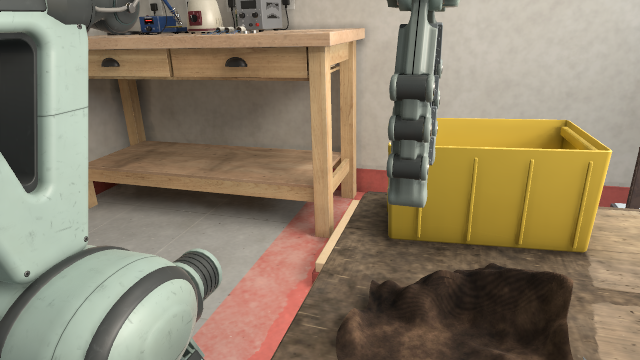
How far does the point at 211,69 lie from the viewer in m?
1.845

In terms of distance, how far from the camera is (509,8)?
1.937 meters

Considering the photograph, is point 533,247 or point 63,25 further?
point 63,25

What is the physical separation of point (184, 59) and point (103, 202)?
1.061 m

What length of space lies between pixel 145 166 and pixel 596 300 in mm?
2149

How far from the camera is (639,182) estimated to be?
4.061 feet

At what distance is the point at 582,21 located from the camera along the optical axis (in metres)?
1.872

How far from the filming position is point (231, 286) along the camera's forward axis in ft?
5.294

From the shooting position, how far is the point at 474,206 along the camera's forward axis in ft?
1.661

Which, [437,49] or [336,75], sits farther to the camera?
[336,75]

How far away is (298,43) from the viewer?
5.372 feet

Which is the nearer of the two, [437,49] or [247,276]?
[437,49]

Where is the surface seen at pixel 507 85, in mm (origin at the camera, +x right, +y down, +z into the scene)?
(889, -448, 2047)

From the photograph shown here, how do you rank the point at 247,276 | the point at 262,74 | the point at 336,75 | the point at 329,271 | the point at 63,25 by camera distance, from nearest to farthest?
the point at 329,271 → the point at 63,25 → the point at 247,276 → the point at 262,74 → the point at 336,75

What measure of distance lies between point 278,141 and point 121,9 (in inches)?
72.88

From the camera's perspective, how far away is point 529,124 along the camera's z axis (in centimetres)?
59.9

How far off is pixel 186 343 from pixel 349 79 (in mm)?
1720

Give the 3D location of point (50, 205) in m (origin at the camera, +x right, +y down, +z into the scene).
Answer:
(-0.364, 0.034, 0.583)

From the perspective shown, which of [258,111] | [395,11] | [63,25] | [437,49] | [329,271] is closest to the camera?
[437,49]

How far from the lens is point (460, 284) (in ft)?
1.299

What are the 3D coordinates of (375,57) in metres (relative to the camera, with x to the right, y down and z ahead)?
(0.281, -0.620, 2.184)

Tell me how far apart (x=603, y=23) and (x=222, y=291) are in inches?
75.90

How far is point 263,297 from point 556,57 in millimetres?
1649
